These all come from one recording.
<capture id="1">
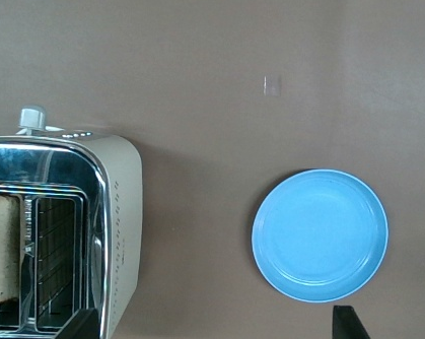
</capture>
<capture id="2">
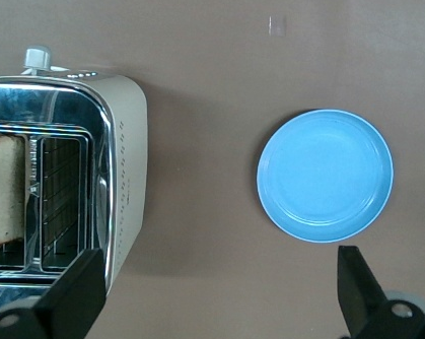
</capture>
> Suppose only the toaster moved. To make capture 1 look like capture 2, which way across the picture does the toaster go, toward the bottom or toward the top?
toward the top
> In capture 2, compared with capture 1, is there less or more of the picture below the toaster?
more
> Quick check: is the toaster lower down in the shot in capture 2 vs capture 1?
no
